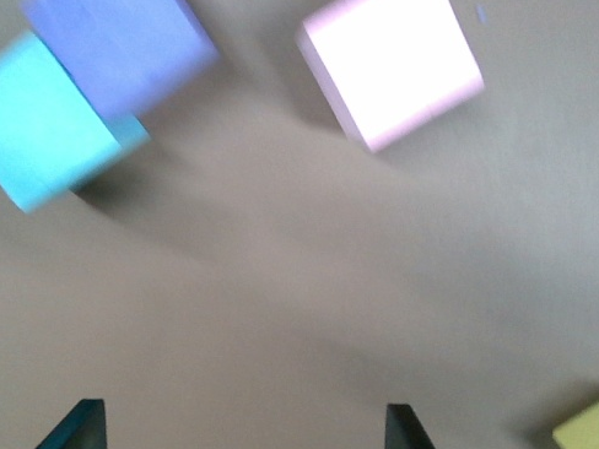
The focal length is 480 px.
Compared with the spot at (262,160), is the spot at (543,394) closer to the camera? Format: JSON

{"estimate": false}

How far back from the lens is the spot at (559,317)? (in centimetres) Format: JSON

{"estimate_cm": 32.4}

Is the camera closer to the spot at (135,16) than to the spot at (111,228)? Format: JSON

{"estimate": true}

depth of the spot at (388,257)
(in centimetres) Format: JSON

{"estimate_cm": 30.7}

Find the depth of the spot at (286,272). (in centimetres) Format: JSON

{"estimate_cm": 30.6}

